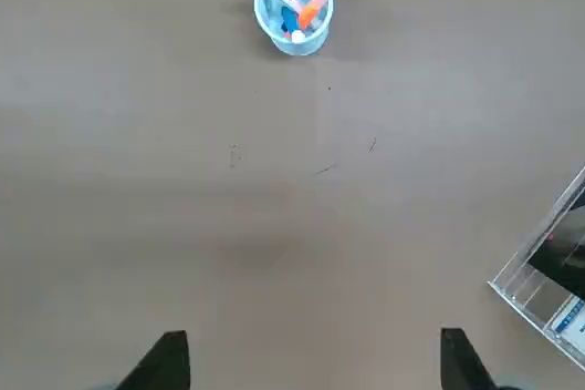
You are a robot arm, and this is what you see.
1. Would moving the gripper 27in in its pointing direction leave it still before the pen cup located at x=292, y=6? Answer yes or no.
no
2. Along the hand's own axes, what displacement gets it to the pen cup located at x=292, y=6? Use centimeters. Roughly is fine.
The gripper should go 5cm to the left, 22cm up and 38cm forward.
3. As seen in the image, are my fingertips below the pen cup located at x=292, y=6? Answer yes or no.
Yes.
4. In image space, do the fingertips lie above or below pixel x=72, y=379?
In the photo, the fingertips are above pixel x=72, y=379.
